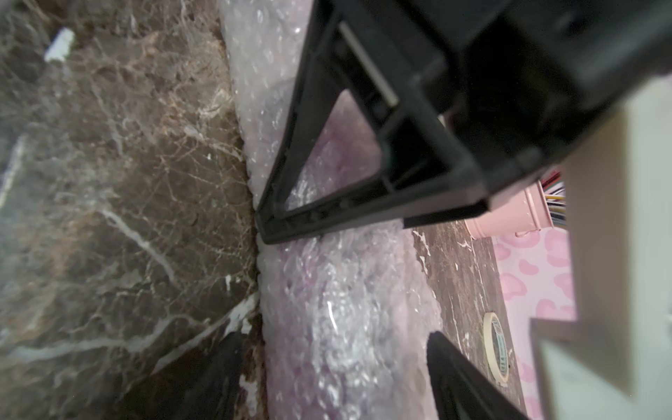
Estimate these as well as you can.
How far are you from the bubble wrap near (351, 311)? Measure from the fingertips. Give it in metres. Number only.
0.014
